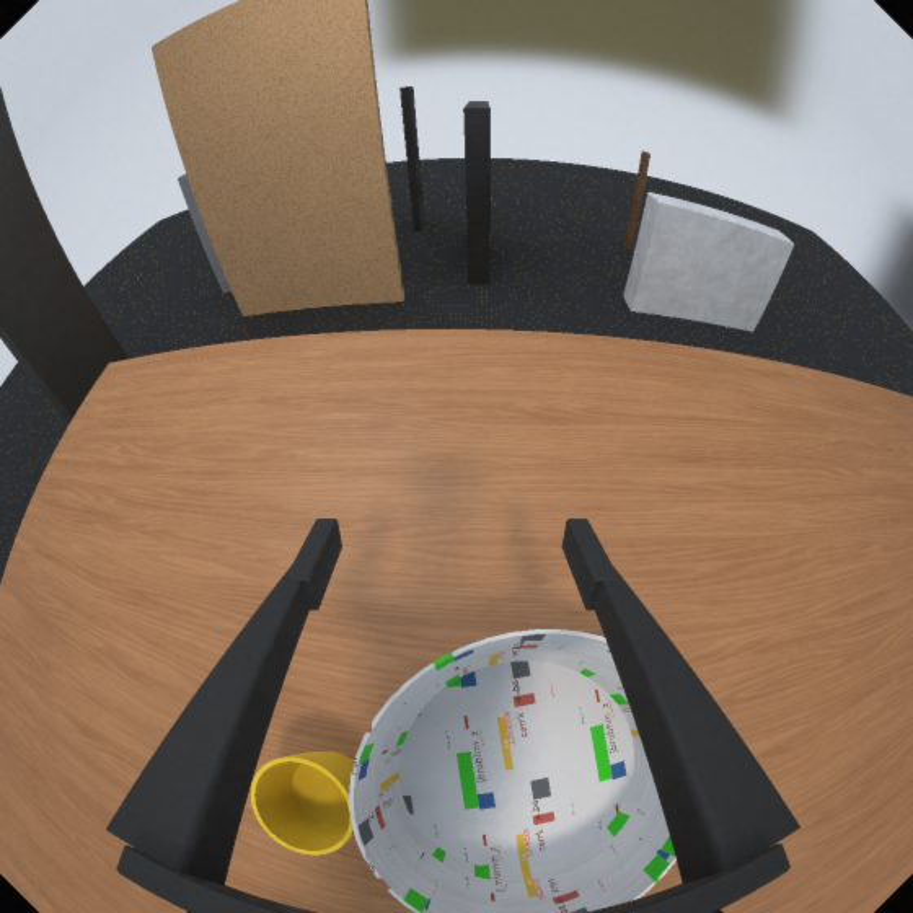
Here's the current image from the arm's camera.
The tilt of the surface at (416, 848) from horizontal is 83 deg.
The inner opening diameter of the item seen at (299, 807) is 0.050 m.
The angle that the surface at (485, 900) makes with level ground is 84 deg.
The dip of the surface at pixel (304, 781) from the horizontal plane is 0 deg.
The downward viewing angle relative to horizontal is 55 deg.
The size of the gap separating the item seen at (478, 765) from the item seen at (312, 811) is 0.007 m.
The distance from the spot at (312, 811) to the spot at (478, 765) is 0.102 m.
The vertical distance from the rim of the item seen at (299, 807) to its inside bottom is 0.042 m.
